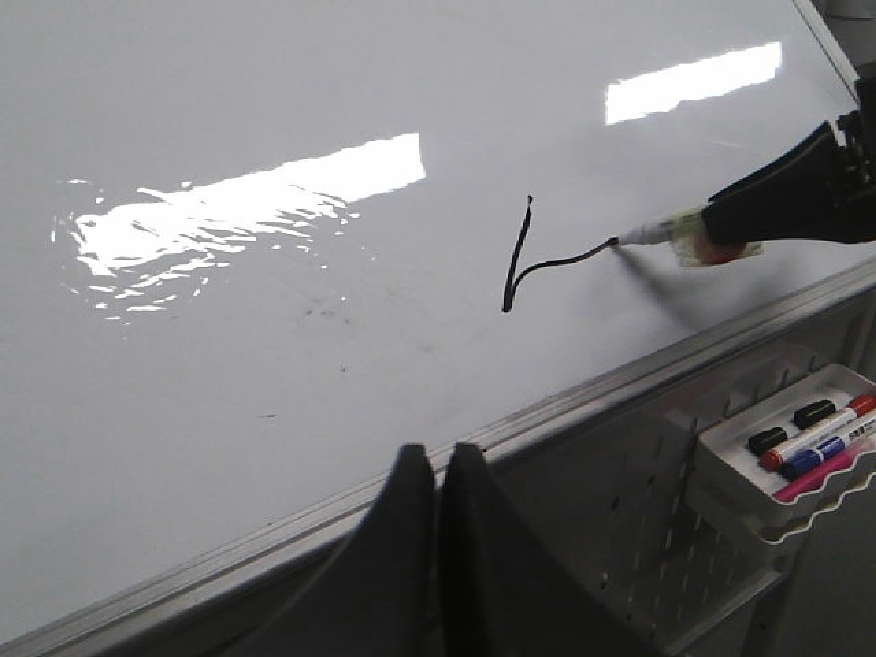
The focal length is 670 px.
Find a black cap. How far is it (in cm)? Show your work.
Position in the image: (768, 438)
Edge pixels: (750, 449), (781, 430)
Size in the image = √((781 − 750)² + (449 − 430)²) = 36 px
True size ≈ 3.2 cm
Depth = focal length × true size / size in the image = 670 × 3.2 / 36 = 59.6 cm
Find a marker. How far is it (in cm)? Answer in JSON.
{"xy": [804, 461], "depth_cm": 54.2}
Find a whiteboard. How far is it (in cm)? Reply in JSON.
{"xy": [263, 199], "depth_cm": 34.3}
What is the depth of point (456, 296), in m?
0.364
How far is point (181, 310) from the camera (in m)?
0.310
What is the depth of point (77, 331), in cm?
29.2
